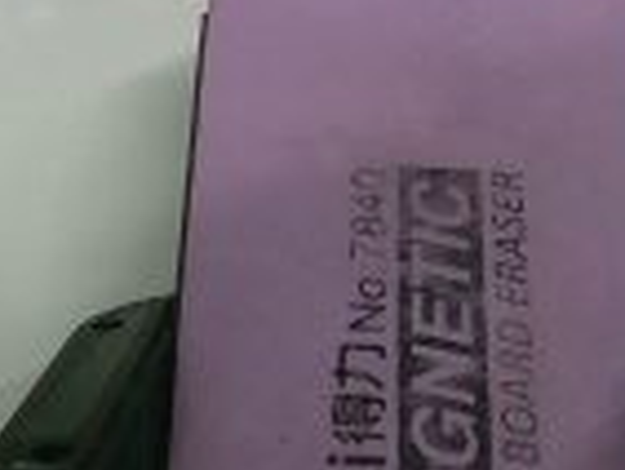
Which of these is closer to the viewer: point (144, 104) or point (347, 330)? Point (347, 330)
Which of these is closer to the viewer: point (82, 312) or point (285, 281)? Point (285, 281)
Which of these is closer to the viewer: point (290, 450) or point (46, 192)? Point (290, 450)
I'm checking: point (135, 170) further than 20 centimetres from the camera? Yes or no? No
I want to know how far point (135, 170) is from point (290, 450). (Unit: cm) 6.6 centimetres
